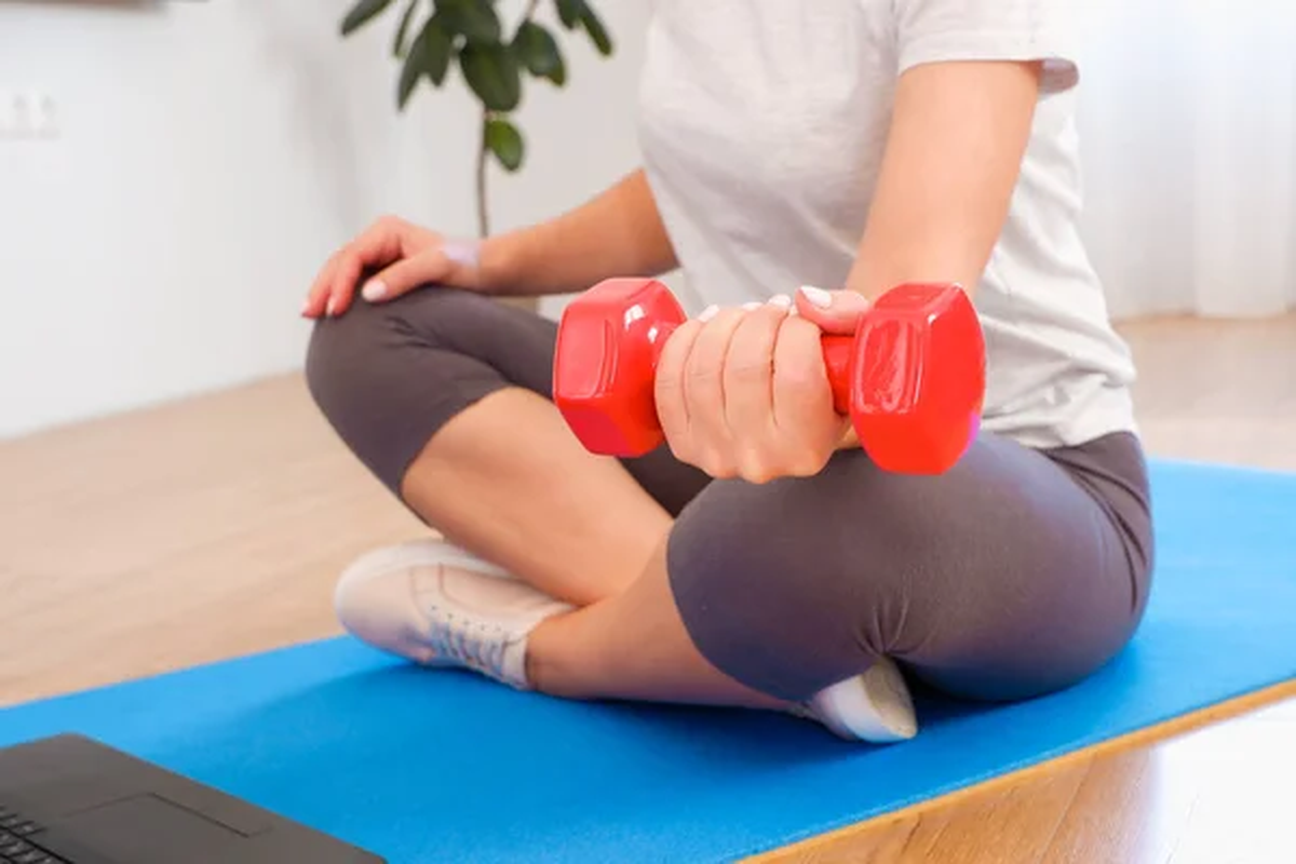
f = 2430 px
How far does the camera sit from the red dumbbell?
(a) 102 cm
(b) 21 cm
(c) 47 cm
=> (a)
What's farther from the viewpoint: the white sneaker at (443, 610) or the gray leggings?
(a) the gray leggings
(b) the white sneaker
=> (b)
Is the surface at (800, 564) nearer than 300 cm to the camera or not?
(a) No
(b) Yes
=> (b)
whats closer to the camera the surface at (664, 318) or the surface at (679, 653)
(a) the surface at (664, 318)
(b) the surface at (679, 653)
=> (a)
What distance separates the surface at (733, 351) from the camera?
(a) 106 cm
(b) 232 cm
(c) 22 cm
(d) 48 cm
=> (a)
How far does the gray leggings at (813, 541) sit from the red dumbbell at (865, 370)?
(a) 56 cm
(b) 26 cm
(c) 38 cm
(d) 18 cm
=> (b)
